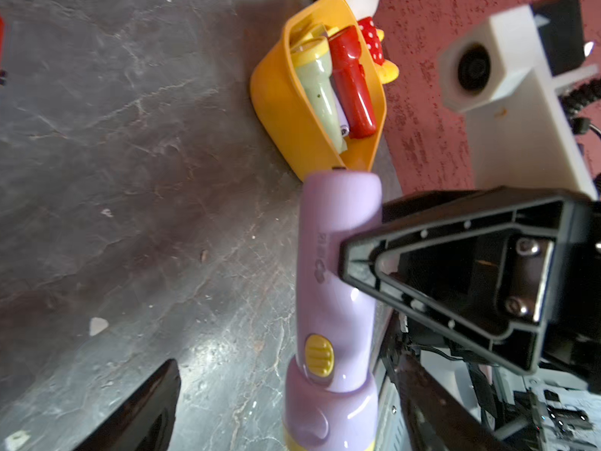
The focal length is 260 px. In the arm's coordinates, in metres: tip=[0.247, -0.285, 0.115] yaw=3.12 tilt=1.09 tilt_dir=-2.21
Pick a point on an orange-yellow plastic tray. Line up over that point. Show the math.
Orange-yellow plastic tray: pixel (282, 107)
Where the gripper would land: (167, 350)
Offset right in the image ≈ 0.058 m
Offset up in the image ≈ 0.190 m
Image right, in the arm's axes = (cos(yaw), sin(yaw)) = (cos(3.12), sin(3.12)) = (-1.000, 0.022)
Image up, in the arm's axes = (-sin(yaw), cos(yaw)) = (-0.022, -1.000)
Move = offset right * image right + offset up * image up = 0.058 * (-1.000, 0.022) + 0.190 * (-0.022, -1.000) = (-0.062, -0.189) m
Goal = tip + move = (0.247, -0.285) + (-0.062, -0.189) = (0.185, -0.474) m
Length of the move = sqrt((-0.062)^2 + (-0.189)^2) = 0.199 m
Lined up before the move (within 0.02 m)? 0.199 >= 0.02, so no
